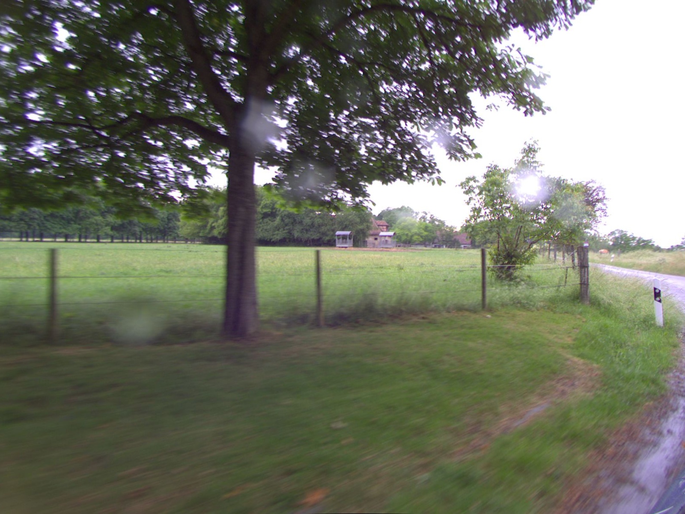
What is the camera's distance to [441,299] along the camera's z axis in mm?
8941

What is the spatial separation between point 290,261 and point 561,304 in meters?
15.9

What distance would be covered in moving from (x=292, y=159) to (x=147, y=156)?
2.95m

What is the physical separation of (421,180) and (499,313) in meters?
3.25

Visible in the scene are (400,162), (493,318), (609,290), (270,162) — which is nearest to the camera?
(493,318)

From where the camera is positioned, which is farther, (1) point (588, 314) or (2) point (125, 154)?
(2) point (125, 154)

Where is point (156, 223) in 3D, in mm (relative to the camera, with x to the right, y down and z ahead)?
(-4257, -748, 9957)

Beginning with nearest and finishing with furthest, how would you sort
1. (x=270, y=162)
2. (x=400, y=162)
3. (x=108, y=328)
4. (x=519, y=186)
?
(x=108, y=328), (x=270, y=162), (x=400, y=162), (x=519, y=186)

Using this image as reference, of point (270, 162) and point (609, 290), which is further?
point (609, 290)

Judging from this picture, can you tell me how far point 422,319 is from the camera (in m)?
7.96

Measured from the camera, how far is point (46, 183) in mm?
8812

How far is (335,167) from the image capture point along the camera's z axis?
874cm

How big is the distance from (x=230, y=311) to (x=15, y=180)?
520 centimetres

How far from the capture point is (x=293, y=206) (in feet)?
33.7

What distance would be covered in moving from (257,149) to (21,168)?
488cm

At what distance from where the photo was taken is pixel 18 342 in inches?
248

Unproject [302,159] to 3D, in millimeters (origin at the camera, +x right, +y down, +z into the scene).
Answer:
(-770, -1825, 8326)

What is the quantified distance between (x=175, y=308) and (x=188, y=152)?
385 centimetres

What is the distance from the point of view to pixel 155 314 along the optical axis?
809 centimetres

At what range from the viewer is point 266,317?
7.95 meters

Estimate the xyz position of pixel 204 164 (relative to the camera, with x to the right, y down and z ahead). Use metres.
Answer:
(-2.85, -1.86, 8.96)

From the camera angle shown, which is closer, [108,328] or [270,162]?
[108,328]

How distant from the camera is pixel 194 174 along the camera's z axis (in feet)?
30.1
